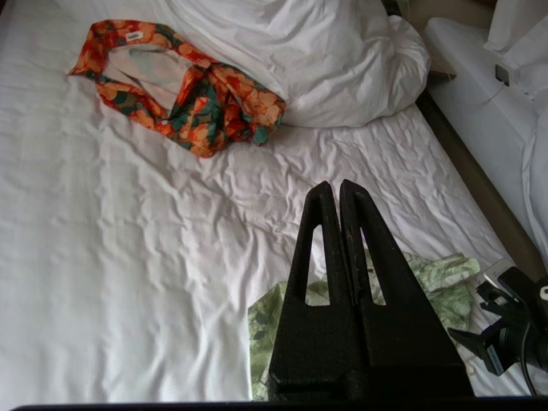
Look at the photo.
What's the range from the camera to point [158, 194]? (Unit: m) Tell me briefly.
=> I'd say 0.712 metres.
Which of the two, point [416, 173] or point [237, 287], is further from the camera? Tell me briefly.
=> point [416, 173]
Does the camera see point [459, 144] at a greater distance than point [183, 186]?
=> Yes.
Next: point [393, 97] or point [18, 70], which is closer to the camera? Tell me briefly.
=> Point [18, 70] is closer.
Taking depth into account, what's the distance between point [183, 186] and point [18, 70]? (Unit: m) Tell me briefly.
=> They're about 0.426 metres apart.
